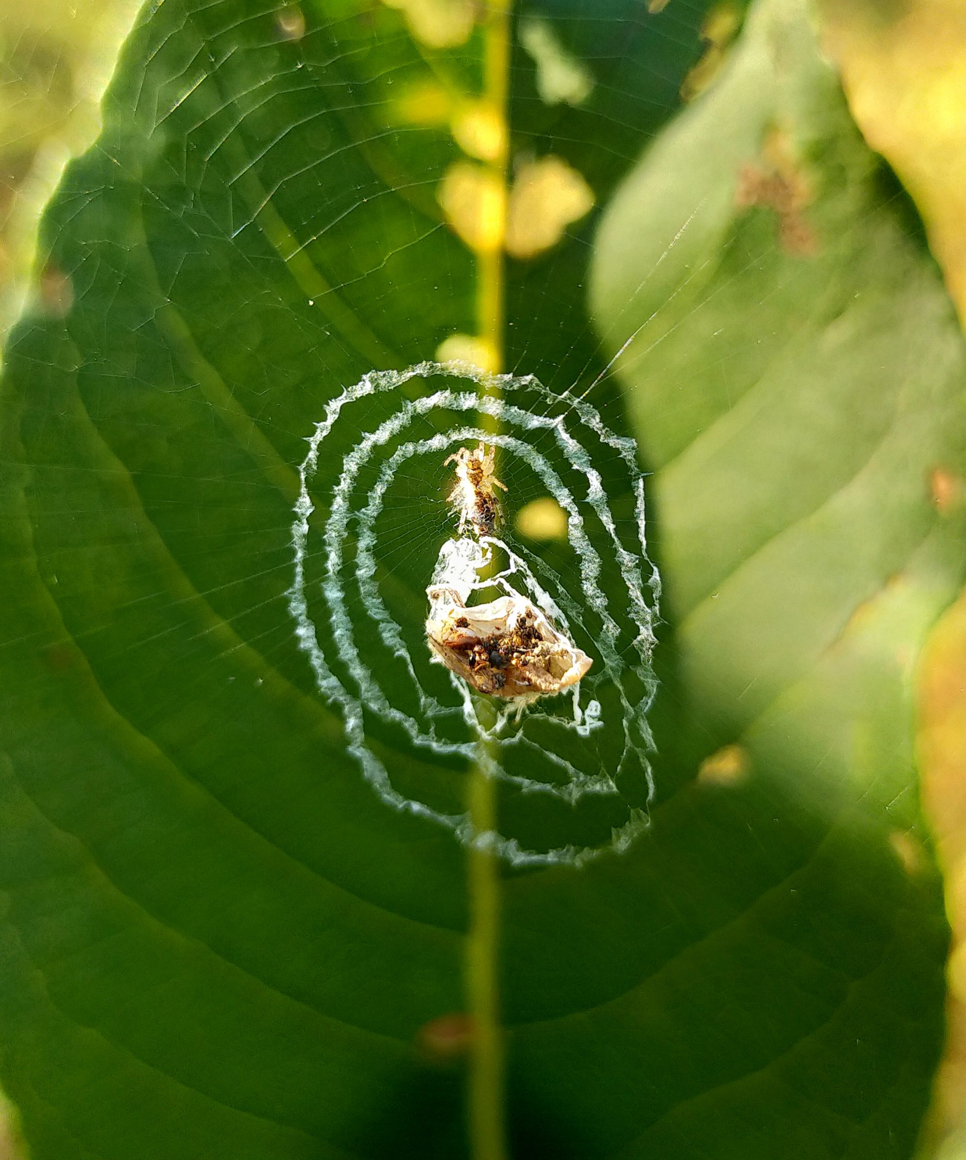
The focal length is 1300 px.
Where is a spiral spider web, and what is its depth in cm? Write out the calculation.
Position in the image: (394, 640)
Opposite edges: (397, 373), (575, 860)
Span in the image = √((575 - 397)² + (860 - 373)²) = 519 px
Actual span ≈ 3.7 cm
Depth = focal length · actual span / span in the image = 1300 · 3.7 / 519 = 9.3 cm
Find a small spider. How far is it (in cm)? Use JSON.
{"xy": [476, 490], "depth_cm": 9.4}
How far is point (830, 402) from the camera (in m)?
0.09
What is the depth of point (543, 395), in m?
0.09
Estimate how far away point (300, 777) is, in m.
0.09
